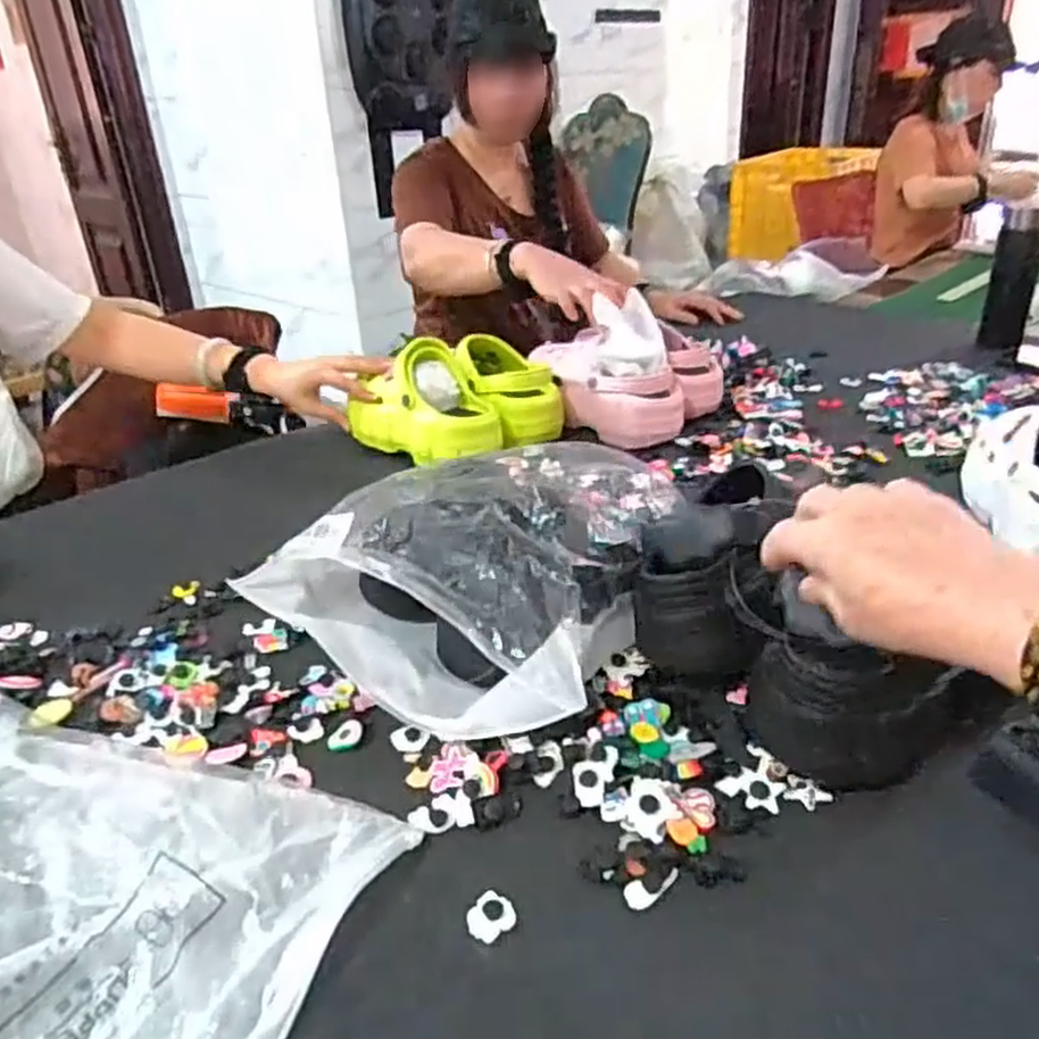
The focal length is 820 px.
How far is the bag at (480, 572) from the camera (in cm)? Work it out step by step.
Opposite edges: (230, 583), (627, 583)
Real size ≈ 33.0 cm
Size in pixels = 627 - 230 = 397 px
Depth = focal length * real size / size in pixels = 820 * 33.0 / 397 = 68.2 cm
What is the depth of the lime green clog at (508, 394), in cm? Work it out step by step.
Opposite edges: (484, 334), (547, 442)
Real size ≈ 16.3 cm
Size in pixels = sqrt((547 - 484)^2 + (442 - 334)^2) = 125 px
Depth = focal length * real size / size in pixels = 820 * 16.3 / 125 = 106.9 cm
